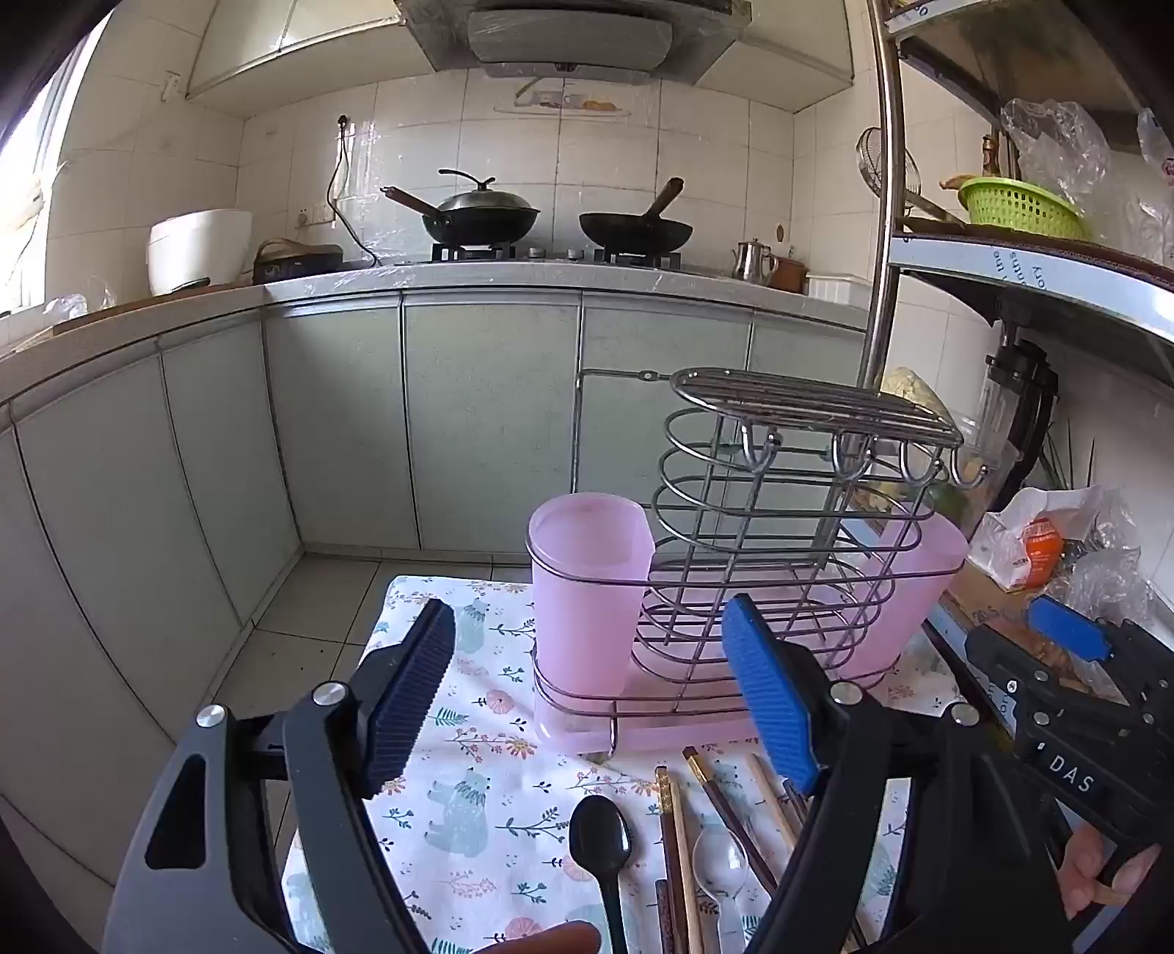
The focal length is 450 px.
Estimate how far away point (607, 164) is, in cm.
121.4
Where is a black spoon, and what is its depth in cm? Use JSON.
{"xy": [601, 839], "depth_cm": 19.7}
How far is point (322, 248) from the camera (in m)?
1.004
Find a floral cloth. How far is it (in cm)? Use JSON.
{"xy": [470, 829], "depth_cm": 20.4}
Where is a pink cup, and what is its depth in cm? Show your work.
Position in the image: (585, 534)
Edges: (534, 598), (644, 591)
Size in the image = sqrt((644 - 534)**2 + (598 - 591)**2) = 110 px
Real size ~ 5.4 cm
Depth = focal length * real size / size in the image = 450 * 5.4 / 110 = 22.1 cm
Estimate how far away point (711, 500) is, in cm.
114.1
